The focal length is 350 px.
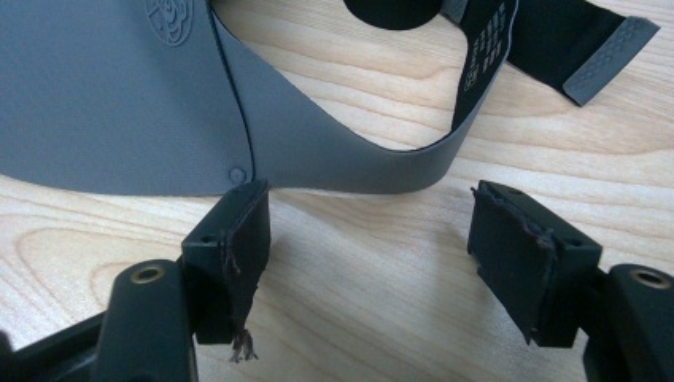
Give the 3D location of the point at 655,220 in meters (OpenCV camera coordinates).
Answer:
(0.104, 0.010, 0.112)

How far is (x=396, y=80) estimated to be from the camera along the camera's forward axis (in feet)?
0.470

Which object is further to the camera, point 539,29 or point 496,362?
point 539,29

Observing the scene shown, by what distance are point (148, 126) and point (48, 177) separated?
4.3 centimetres

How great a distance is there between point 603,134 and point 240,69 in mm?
132

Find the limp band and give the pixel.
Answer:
(485, 48)

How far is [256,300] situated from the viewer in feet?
0.331

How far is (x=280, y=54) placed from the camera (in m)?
0.151

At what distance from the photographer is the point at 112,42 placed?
0.108 meters

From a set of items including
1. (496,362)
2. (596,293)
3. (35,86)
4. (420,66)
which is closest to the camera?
(596,293)

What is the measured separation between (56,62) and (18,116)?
24 millimetres

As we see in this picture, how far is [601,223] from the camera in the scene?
112 millimetres

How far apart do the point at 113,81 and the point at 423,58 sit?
0.388 feet

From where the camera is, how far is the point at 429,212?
11.4 cm

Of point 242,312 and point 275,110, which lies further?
point 275,110

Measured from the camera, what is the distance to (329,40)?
15.6 cm

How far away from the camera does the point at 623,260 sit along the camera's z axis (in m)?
0.106

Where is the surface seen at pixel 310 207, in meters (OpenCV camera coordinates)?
(-0.009, 0.006, 0.115)
